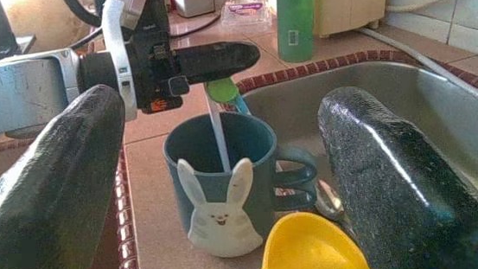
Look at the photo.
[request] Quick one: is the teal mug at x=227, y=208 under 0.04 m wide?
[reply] no
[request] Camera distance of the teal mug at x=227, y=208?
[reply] 24 cm
